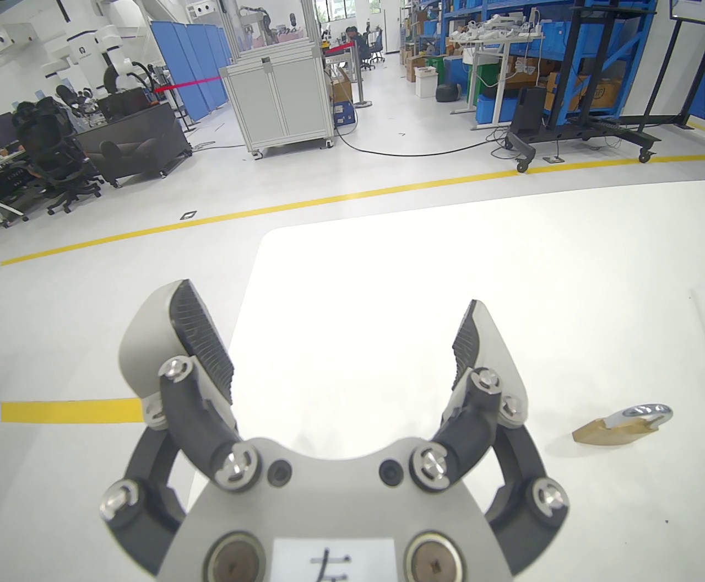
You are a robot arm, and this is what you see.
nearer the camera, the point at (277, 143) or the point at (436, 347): The point at (436, 347)
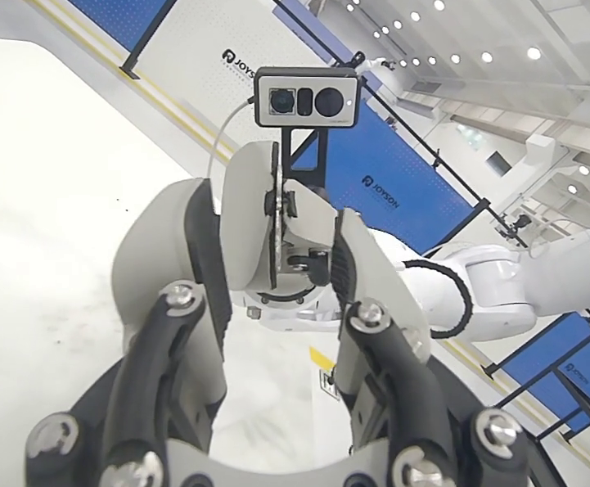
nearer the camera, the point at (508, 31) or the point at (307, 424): The point at (307, 424)
